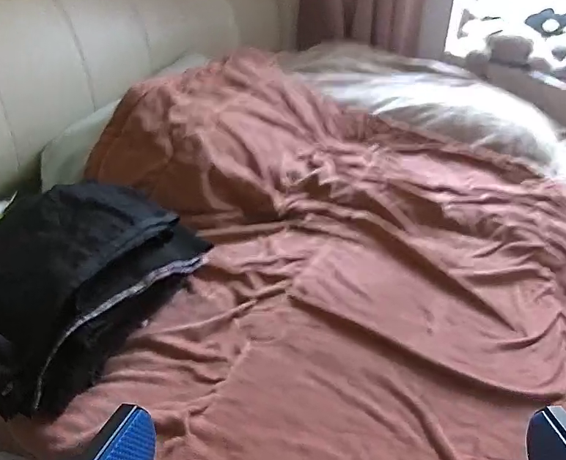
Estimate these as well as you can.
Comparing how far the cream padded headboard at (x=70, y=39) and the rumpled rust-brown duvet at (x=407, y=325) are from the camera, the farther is the cream padded headboard.
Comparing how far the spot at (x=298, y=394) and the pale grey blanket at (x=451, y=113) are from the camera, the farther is the pale grey blanket at (x=451, y=113).
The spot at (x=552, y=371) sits 48.2 centimetres from the camera.
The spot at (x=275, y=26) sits 160.0 centimetres from the camera.
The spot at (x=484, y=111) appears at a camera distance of 115.6 centimetres.
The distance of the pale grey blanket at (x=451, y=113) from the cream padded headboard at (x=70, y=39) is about 95.2 centimetres.
